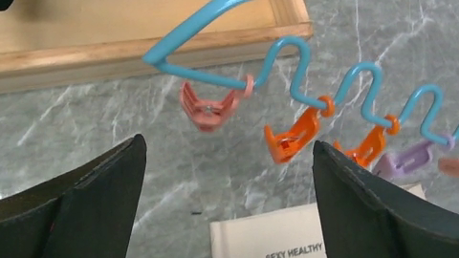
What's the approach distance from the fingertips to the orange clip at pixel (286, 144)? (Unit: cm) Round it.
For the fingertips to be even with the orange clip at pixel (286, 144), the arm must advance 5 cm.
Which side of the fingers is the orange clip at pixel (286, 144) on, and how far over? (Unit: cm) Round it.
The sideways correction needed to align the end effector with the orange clip at pixel (286, 144) is 3 cm right.
